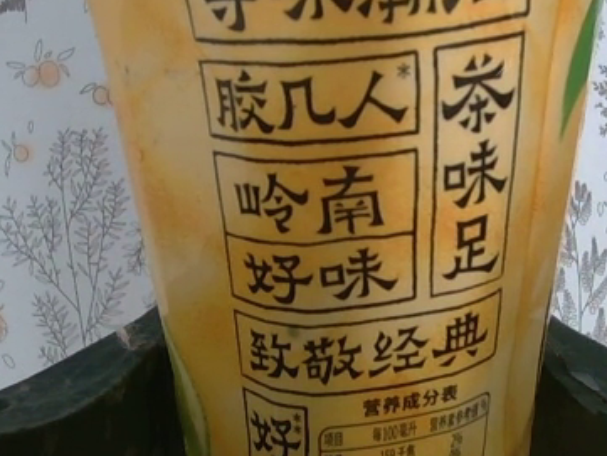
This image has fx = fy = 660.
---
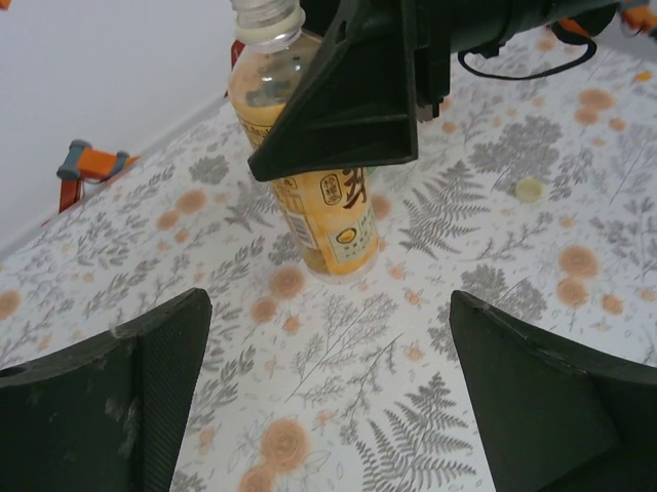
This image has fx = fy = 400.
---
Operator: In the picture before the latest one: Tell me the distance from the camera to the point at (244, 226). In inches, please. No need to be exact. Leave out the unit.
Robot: 3
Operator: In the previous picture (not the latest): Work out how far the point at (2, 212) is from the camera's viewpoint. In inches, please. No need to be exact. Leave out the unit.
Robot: 14
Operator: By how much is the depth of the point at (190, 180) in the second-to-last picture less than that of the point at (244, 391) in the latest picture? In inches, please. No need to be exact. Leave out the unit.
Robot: 13
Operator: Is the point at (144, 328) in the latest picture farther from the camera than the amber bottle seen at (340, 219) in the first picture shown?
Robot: Yes
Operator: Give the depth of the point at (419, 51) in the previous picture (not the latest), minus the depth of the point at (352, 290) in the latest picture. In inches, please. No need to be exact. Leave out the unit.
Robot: -16
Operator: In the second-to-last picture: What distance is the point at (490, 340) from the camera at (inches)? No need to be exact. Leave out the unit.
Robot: 3
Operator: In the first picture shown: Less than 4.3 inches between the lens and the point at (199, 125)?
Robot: Yes
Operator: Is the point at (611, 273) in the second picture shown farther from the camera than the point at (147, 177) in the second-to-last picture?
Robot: Yes
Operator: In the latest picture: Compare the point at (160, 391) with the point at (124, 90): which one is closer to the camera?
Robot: point at (160, 391)
